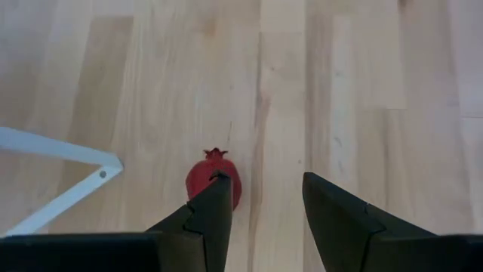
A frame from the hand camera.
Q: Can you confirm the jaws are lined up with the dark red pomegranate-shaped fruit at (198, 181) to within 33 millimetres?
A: No.
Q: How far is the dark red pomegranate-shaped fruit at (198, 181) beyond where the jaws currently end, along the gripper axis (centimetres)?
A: I'd say 6.6 centimetres.
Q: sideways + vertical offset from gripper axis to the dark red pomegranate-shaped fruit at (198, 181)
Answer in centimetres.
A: Move the gripper 4.4 centimetres left and 3.8 centimetres down.
